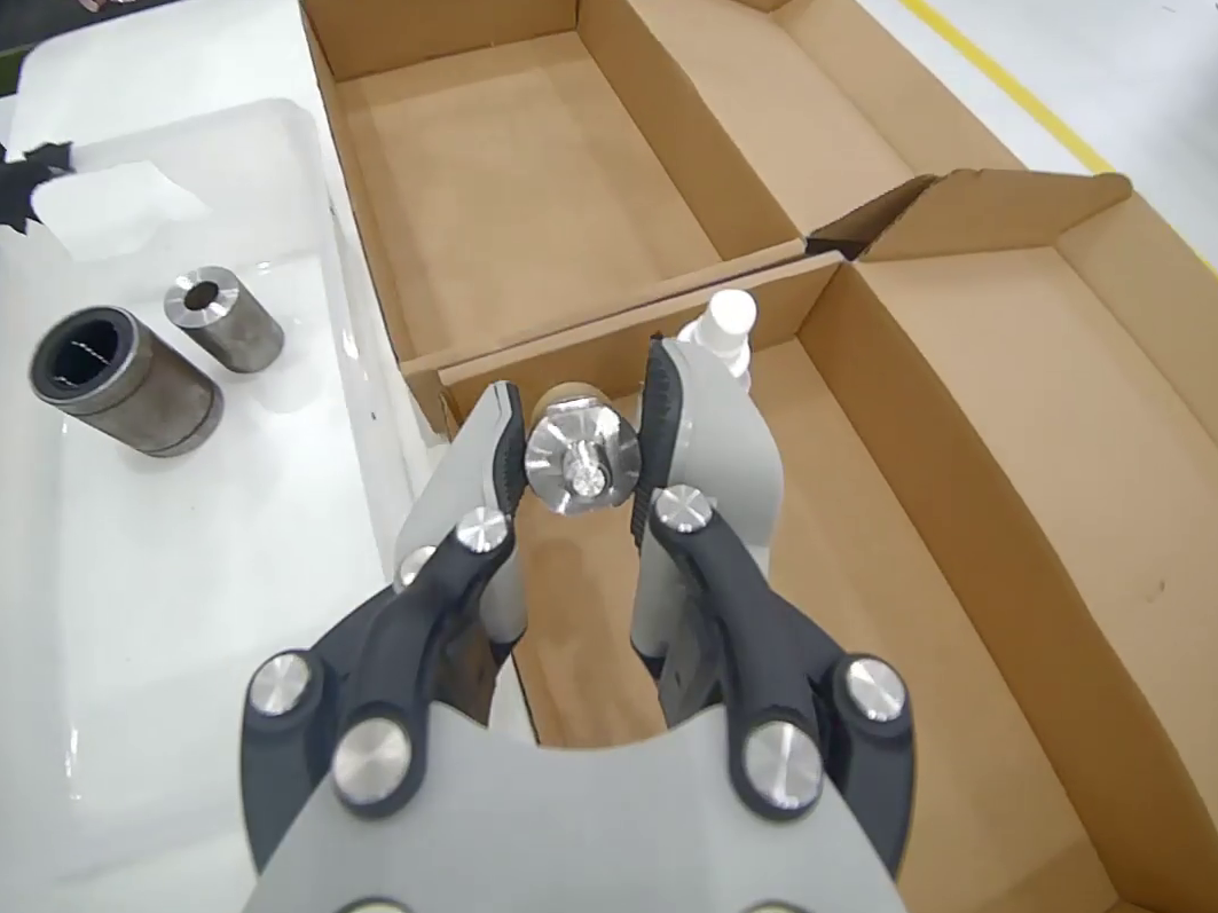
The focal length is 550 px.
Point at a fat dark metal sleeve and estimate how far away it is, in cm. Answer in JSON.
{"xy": [126, 380], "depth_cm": 23.5}
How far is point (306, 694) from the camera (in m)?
0.07
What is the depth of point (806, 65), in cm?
46.1
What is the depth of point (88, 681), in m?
0.23
